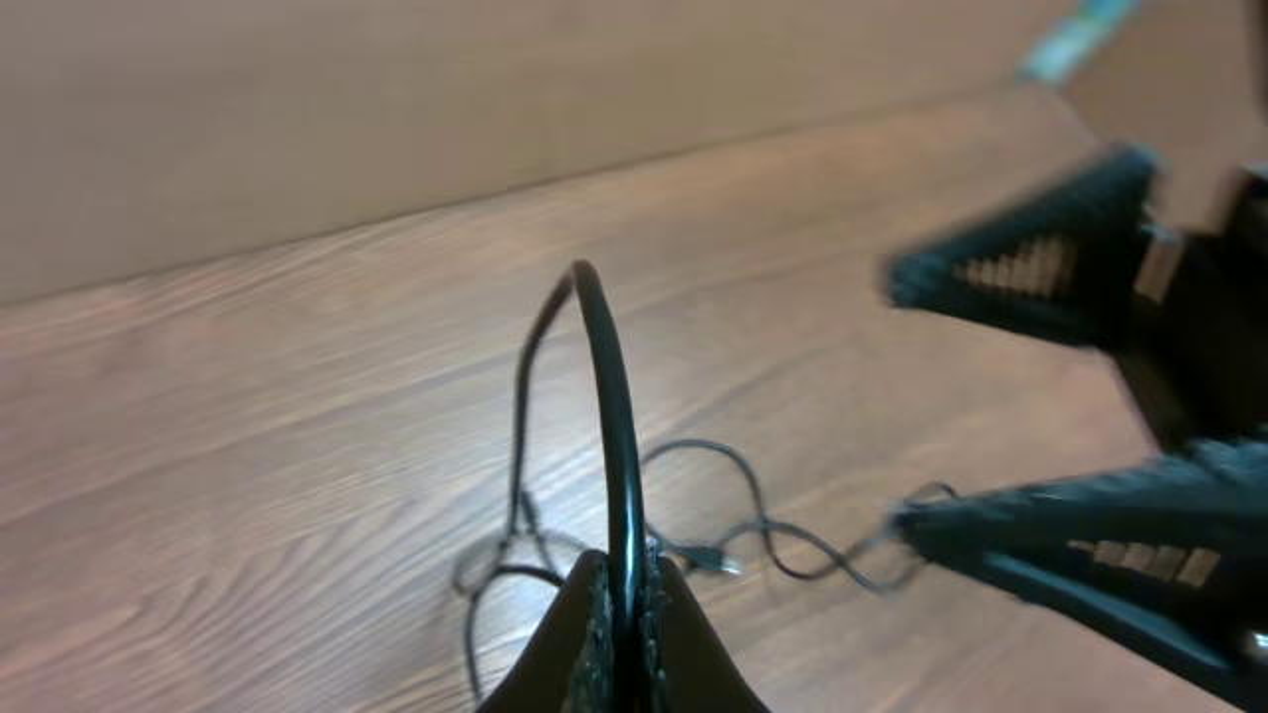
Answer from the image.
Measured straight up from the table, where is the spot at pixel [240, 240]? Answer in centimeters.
1.7
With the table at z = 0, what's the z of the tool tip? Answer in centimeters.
41.6
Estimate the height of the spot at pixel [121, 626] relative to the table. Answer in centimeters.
0.0
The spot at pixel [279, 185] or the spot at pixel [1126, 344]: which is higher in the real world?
spot at pixel [1126, 344]
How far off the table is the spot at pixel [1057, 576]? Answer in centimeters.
39.5
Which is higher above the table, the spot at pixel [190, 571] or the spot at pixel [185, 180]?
spot at pixel [185, 180]
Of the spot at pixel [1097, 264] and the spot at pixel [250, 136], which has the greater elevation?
spot at pixel [1097, 264]
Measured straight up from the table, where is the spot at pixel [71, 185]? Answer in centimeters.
10.7
